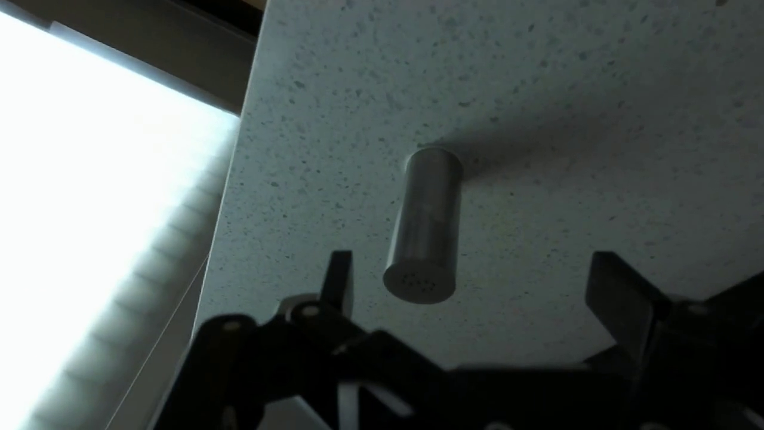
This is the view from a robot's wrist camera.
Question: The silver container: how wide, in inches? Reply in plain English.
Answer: Measured across, the silver container comes to 1.1 inches.

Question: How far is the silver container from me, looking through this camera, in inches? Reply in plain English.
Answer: In camera coordinates, the silver container has a depth of 7.8 inches.

